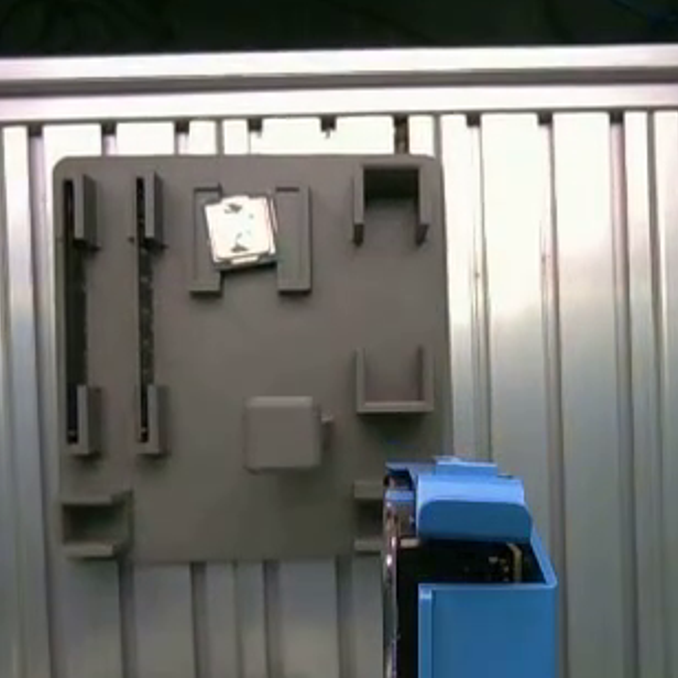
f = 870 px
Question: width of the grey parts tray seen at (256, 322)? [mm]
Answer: about 203 millimetres

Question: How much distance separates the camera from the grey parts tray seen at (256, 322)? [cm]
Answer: about 46.8 centimetres

